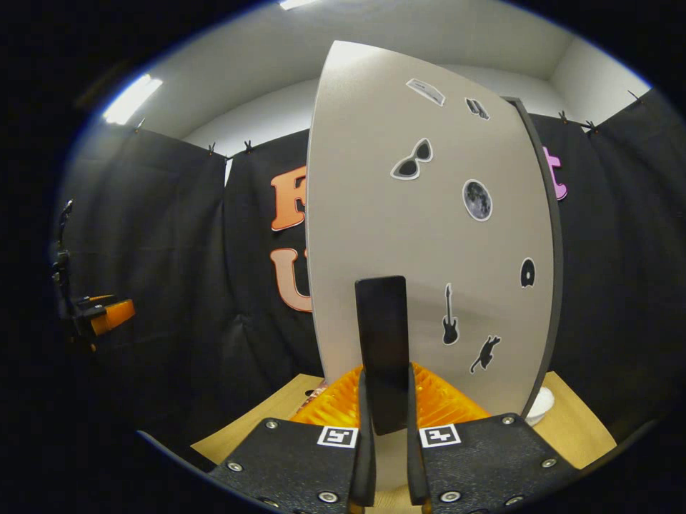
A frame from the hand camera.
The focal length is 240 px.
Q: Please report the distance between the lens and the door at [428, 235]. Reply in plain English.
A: From where the picture was taken, the door at [428, 235] is about 13 cm away.
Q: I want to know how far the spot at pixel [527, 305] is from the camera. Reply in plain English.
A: The spot at pixel [527, 305] sits 13 cm from the camera.
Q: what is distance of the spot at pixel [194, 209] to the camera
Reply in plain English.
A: The distance from the camera to the spot at pixel [194, 209] is 35 cm.
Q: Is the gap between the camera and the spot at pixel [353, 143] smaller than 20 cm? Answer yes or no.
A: Yes.
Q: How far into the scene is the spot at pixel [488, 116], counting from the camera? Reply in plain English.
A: The camera sees the spot at pixel [488, 116] at a depth of 13 cm.
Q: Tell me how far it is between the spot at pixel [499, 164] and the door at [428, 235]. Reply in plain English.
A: The direct distance between the spot at pixel [499, 164] and the door at [428, 235] works out to 9 cm.
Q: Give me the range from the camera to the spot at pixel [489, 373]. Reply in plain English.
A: The range from the camera to the spot at pixel [489, 373] is 13 cm.
